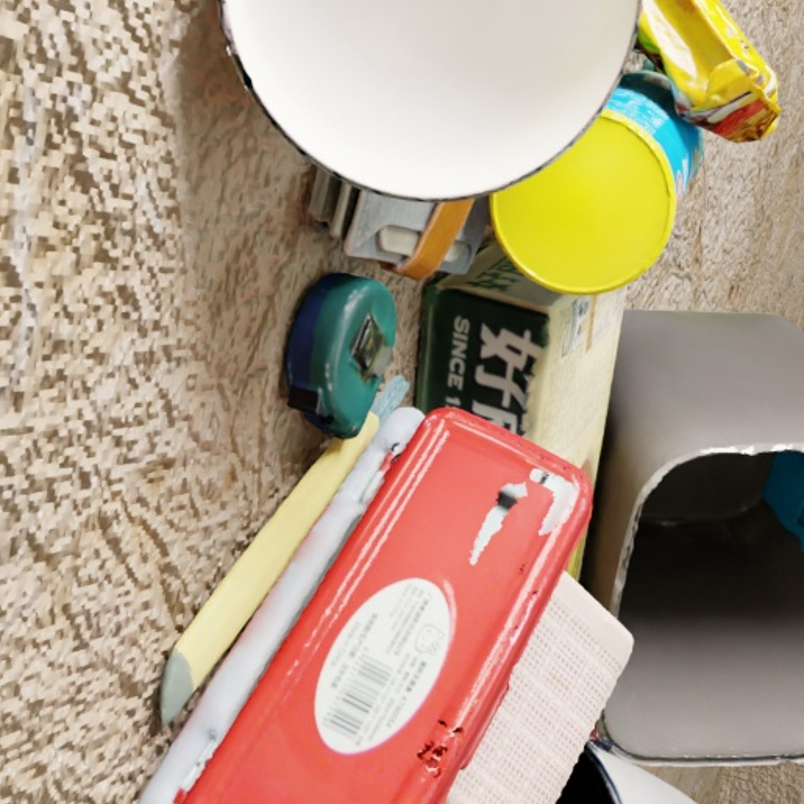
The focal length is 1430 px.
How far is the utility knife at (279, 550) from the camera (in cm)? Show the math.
Edges: (400, 376), (157, 716)
Physical span parallel to the image plane ≈ 15.7 cm
Span in the image = √((400 − 157)² + (716 − 376)²) = 418 px
Depth = focal length × physical span / span in the image = 1430 × 15.7 / 418 = 53.7 cm
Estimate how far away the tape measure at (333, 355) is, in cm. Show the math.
Edges: (373, 279), (322, 433)
Physical span parallel to the image plane ≈ 5.9 cm
Span in the image = √((373 − 322)² + (433 − 279)²) = 162 px
Depth = focal length × physical span / span in the image = 1430 × 5.9 / 162 = 52.1 cm
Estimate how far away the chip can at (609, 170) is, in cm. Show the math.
Edges: (525, 276), (693, 125)
Physical span parallel to the image plane ≈ 10.0 cm
Span in the image = √((693 − 525)² + (276 − 125)²) = 226 px
Depth = focal length × physical span / span in the image = 1430 × 10.0 / 226 = 63.3 cm
